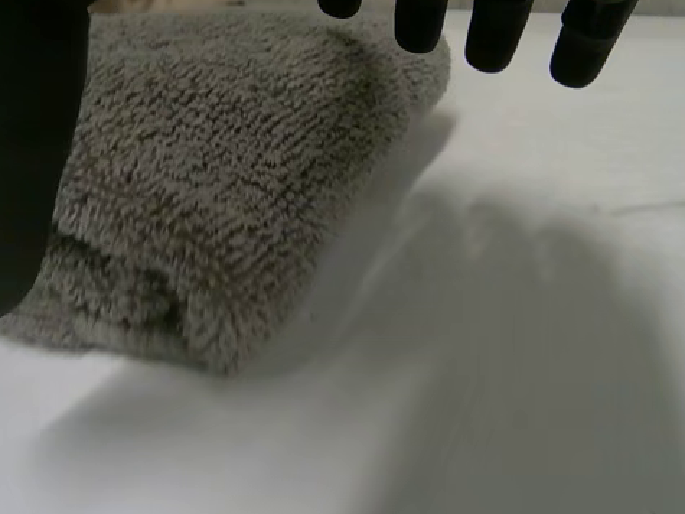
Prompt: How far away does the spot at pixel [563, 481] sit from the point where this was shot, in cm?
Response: Roughly 11.0 cm.

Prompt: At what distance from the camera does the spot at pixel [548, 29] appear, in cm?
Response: The spot at pixel [548, 29] sits about 52.8 cm away.

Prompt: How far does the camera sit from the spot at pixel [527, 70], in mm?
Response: It's 380 mm away.

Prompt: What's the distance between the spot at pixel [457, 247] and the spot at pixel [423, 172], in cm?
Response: The distance is about 6.1 cm.

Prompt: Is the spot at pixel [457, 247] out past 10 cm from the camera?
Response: Yes

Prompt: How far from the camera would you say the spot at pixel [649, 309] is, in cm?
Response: It's roughly 15.6 cm from the lens.

